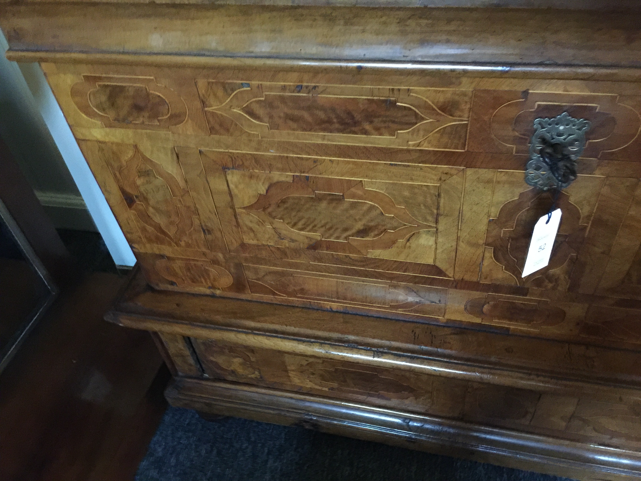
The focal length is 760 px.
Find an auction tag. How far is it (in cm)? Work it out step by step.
Pixel: (541, 242)
Endpoints: (527, 275), (556, 209)
Apparent size = √((556 − 527)² + (275 − 209)²) = 72 px
True size ≈ 8.2 cm
Depth = focal length × true size / apparent size = 760 × 8.2 / 72 = 86.6 cm
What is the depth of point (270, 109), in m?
0.84
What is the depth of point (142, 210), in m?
1.01
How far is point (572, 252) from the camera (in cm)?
88.4
